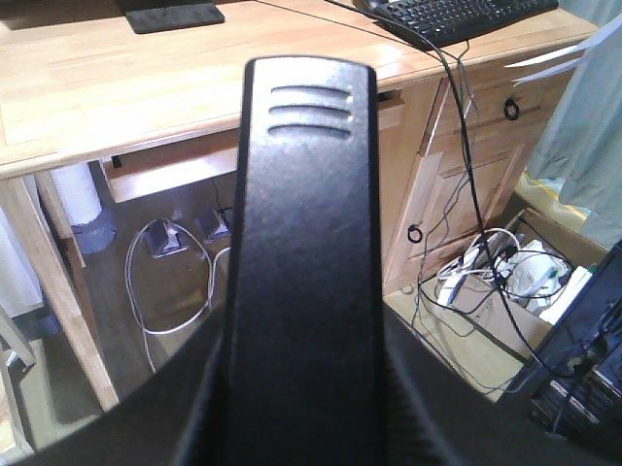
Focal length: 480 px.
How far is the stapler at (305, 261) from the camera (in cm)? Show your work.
Actual size ≈ 3.1 cm
Endpoints: (230, 261), (380, 261)
Apparent size = 380 − 230 = 150 px
Distance from the camera = focal length × actual size / apparent size = 480 × 3.1 / 150 = 9.9 cm
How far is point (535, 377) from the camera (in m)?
0.994
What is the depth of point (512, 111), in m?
1.050
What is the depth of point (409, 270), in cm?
135.5
